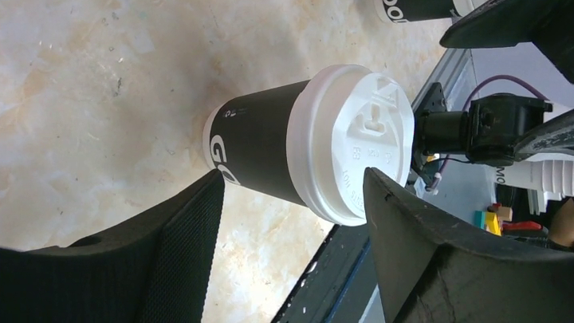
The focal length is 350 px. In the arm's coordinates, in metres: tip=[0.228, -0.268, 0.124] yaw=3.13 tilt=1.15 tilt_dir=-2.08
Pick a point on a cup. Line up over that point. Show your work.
Cup: at (269, 144)
Going straight down, the gripper lands at: (168, 168)
Gap right in the image ~ 0.015 m
Gap up in the image ~ 0.014 m
Image right, in the arm's axes = (cos(yaw), sin(yaw)) = (cos(3.13), sin(3.13)) = (-1.000, 0.012)
Image up, in the arm's axes = (-sin(yaw), cos(yaw)) = (-0.012, -1.000)
Move = gap right * image right + gap up * image up = 0.015 * (-1.000, 0.012) + 0.014 * (-0.012, -1.000) = (-0.015, -0.014) m
Target = tip + move = (0.228, -0.268) + (-0.015, -0.014) = (0.213, -0.282) m
Length of the move = sqrt((-0.015)**2 + (-0.014)**2) = 0.021 m
Lined up before moving (within 0.02 m)? 0.021 >= 0.02, so no
